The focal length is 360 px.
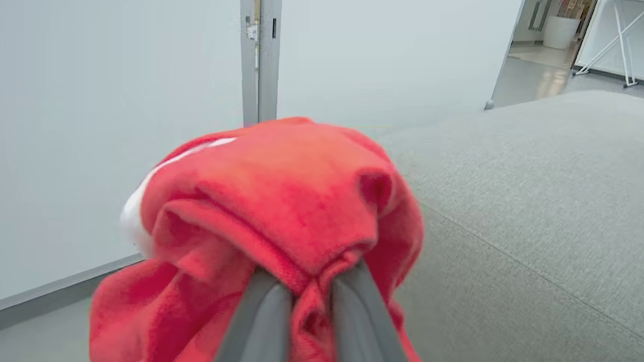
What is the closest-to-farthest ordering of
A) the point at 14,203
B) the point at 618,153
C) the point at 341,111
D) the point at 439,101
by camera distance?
the point at 14,203 < the point at 618,153 < the point at 341,111 < the point at 439,101

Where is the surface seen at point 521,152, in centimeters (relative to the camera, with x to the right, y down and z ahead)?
(29.3, -4.2, 54.9)

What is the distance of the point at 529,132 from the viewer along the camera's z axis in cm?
62.4

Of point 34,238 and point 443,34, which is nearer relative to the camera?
point 34,238

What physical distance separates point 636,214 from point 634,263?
3.76 inches

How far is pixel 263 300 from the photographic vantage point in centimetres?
7.3

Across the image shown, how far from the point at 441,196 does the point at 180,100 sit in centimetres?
45.6

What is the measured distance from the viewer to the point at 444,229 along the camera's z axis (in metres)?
0.44

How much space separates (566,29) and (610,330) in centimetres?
534.9

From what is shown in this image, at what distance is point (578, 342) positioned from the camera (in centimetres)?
33.3

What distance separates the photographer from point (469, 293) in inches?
15.78

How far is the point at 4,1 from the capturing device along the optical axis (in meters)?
0.42

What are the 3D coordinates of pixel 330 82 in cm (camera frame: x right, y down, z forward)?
(2.0, -22.2, 82.8)

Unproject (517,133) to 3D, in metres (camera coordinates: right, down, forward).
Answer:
(0.322, -0.078, 0.616)

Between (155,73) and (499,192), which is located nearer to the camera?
(499,192)

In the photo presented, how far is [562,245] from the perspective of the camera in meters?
0.38

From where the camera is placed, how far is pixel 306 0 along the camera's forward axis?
70.0 cm

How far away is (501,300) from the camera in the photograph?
378 mm

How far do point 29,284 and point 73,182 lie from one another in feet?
0.65

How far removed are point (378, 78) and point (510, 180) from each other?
0.52 meters

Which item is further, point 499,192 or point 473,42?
point 473,42

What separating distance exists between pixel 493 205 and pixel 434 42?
0.71 meters

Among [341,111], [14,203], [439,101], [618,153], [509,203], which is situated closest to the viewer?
[509,203]
